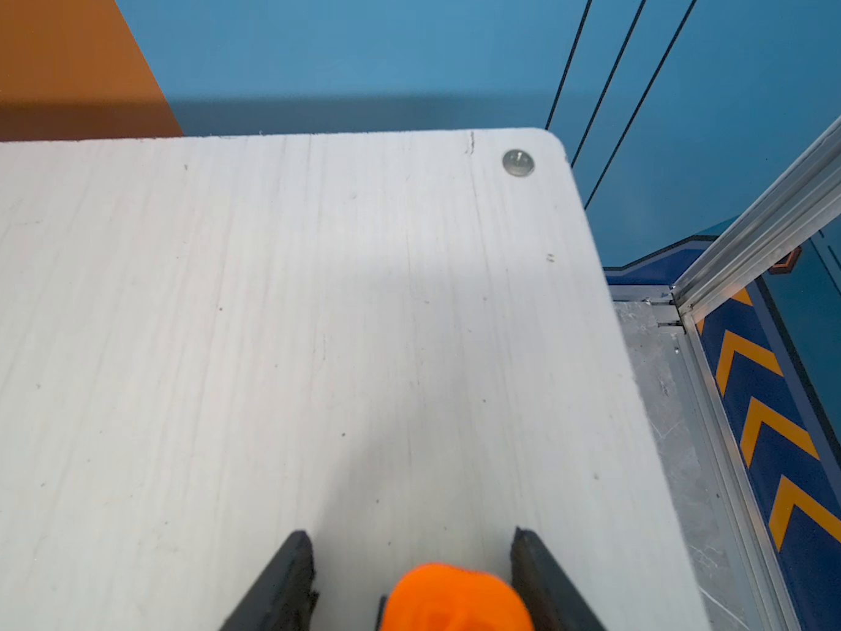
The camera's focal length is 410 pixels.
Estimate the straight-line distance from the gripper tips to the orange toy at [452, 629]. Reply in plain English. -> The gap from the gripper tips to the orange toy at [452, 629] is around 2.8 cm.
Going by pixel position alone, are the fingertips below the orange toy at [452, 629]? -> No.
